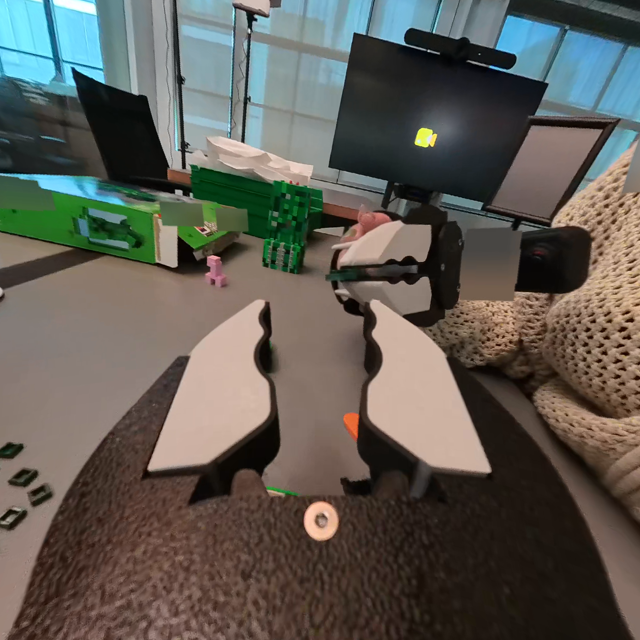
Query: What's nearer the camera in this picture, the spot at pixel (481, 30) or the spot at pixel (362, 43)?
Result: The spot at pixel (362, 43).
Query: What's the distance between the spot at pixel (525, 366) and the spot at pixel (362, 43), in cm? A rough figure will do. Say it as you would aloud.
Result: Three hundred three centimetres.
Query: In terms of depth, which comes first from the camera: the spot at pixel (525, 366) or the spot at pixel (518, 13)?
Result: The spot at pixel (525, 366).
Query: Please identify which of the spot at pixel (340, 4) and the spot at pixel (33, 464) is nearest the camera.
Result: The spot at pixel (33, 464).
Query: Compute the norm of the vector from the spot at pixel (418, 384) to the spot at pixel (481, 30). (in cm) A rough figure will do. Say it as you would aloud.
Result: Four hundred sixty-four centimetres.
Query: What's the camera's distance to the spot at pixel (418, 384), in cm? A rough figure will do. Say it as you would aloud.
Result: Eight centimetres.
